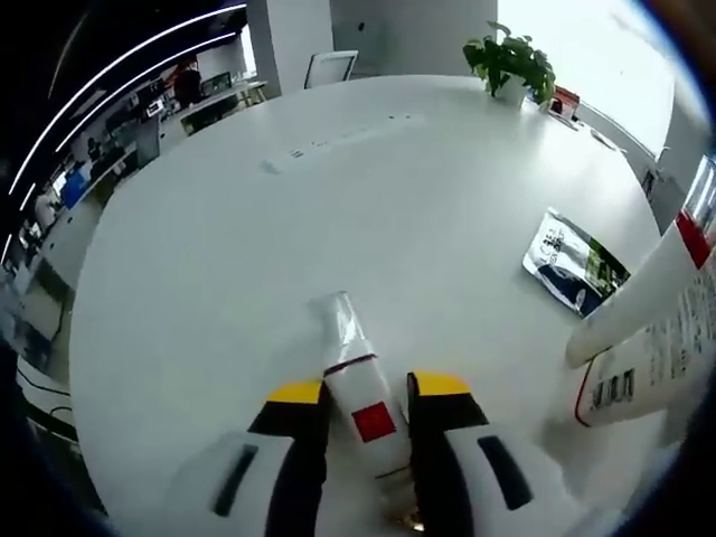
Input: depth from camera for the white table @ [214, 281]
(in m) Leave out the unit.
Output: 0.169
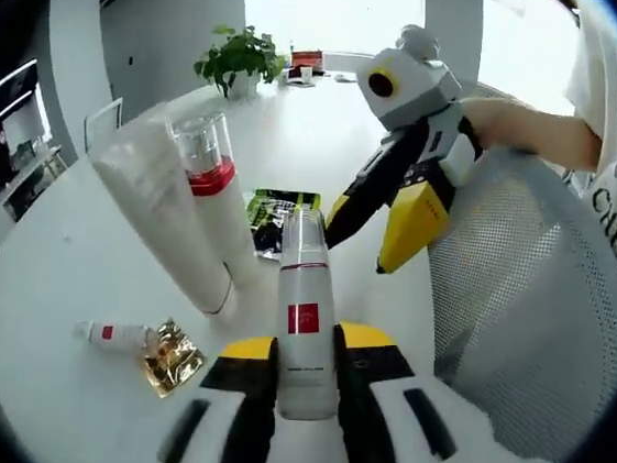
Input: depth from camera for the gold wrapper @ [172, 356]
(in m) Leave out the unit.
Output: 0.168
